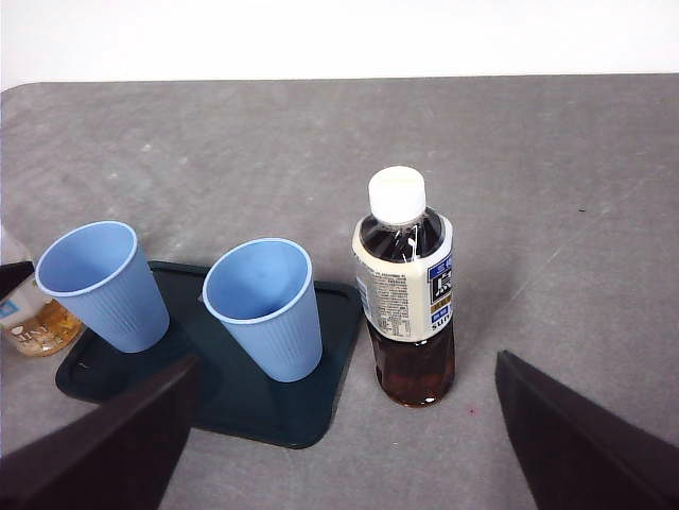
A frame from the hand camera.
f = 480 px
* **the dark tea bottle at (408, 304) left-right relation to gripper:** right
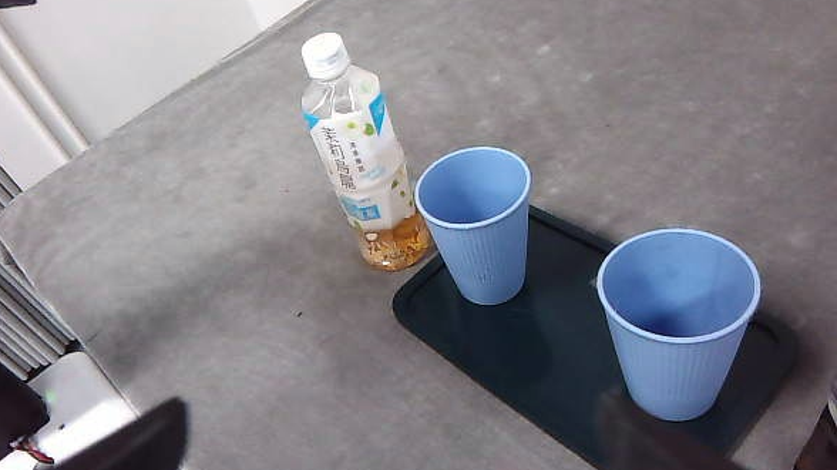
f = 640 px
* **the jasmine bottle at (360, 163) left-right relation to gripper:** left
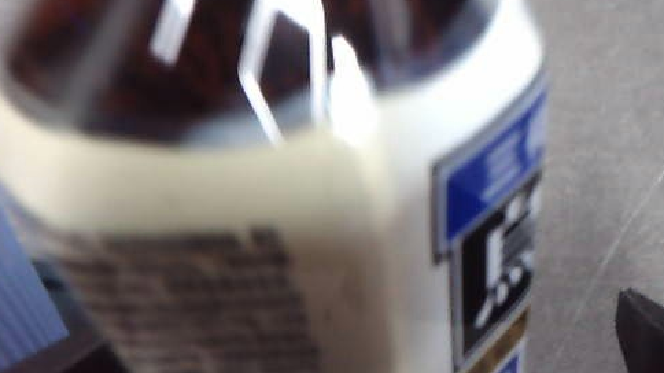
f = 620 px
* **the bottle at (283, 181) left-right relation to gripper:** left
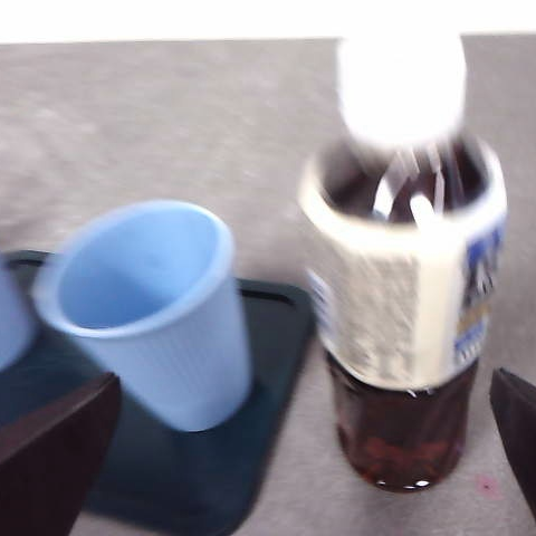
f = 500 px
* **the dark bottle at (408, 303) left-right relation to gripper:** right
